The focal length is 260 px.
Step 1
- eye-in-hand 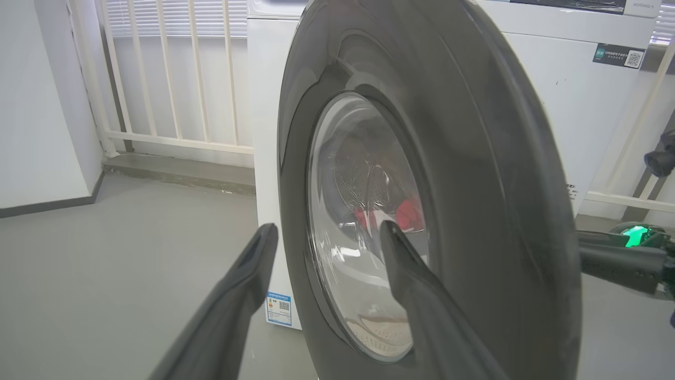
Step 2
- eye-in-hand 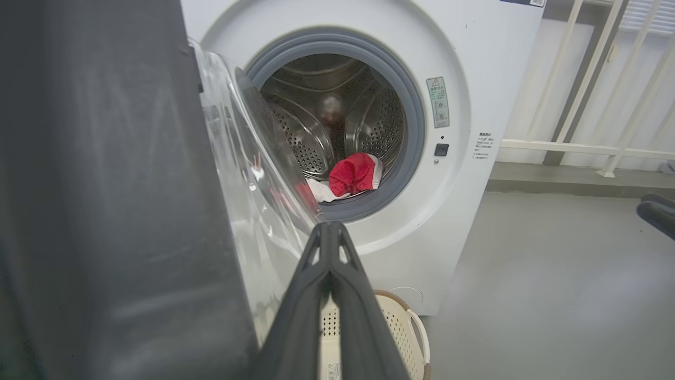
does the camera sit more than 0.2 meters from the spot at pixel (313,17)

Yes

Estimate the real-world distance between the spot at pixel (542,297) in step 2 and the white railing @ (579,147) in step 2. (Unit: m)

1.18 meters

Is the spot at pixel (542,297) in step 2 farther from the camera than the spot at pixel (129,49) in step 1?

No

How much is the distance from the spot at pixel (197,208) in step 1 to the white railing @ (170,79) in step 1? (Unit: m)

0.76 meters

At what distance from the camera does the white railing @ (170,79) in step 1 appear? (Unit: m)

1.40 meters

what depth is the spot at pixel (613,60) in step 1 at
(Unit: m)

0.34 meters

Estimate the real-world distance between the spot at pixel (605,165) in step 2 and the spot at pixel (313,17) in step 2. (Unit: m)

1.97 meters

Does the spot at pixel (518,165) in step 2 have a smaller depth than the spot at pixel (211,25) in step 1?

No

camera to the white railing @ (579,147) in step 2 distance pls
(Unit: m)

1.43 meters

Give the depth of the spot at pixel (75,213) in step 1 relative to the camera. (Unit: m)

1.22 meters

